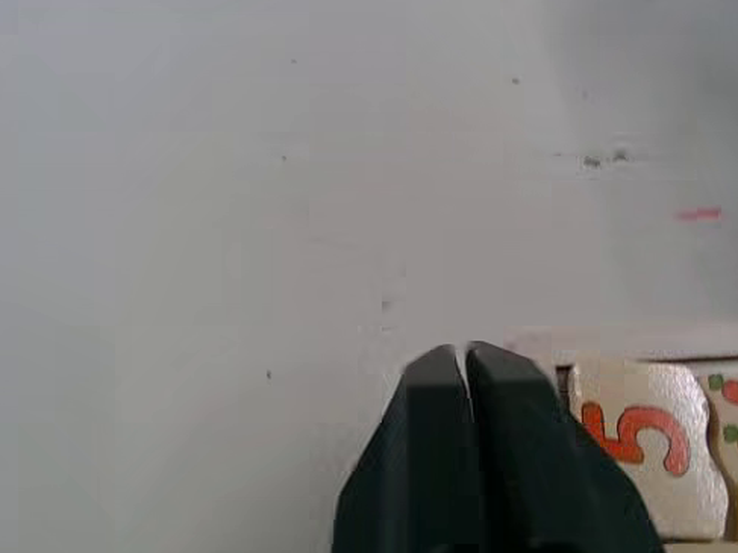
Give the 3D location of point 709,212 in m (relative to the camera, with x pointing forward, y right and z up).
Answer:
(0.152, 0.090, 0.017)

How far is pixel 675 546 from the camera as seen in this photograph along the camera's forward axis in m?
0.106

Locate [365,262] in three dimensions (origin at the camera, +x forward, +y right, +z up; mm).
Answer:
(150, 0, 3)

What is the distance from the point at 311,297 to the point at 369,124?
0.197ft

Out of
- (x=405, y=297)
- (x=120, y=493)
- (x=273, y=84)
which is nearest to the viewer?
(x=120, y=493)

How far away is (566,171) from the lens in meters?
0.162

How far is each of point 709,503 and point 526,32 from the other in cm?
15.2

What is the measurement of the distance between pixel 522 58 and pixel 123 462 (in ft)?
0.526

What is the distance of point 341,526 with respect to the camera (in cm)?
6.4

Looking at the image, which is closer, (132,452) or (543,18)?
(132,452)

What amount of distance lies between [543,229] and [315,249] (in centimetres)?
5.9

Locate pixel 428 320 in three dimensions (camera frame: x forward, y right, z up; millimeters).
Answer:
(140, 14, -10)

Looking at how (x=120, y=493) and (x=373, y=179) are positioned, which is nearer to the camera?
(x=120, y=493)

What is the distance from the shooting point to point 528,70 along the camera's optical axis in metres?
0.185

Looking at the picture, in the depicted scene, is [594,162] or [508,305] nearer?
[508,305]

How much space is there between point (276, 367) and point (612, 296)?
0.267 feet

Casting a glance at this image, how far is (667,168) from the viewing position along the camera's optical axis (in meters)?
0.161

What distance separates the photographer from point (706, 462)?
11.5 cm

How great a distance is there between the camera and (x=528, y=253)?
0.148 meters

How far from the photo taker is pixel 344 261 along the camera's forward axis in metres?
0.151

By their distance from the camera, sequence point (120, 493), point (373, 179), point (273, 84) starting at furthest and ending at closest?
point (273, 84) > point (373, 179) > point (120, 493)

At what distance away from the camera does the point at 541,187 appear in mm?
160
